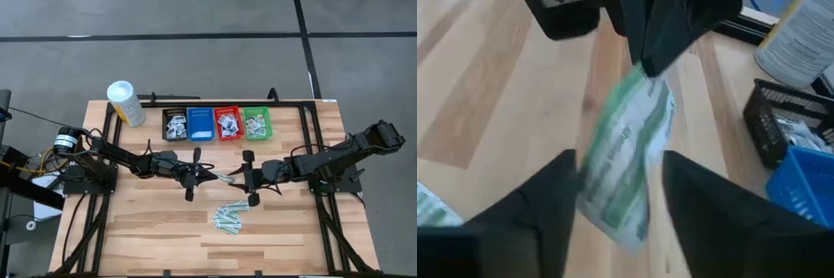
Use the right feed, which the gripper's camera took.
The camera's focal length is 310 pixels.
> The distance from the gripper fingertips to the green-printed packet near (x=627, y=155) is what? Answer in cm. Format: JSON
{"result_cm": 0.4}
